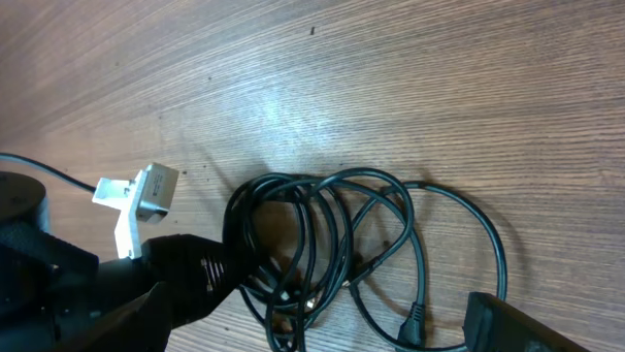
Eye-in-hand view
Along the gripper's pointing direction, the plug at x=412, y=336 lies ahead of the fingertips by 11.0 cm.
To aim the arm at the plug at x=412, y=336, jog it 6.7 cm to the right and 13.7 cm down.
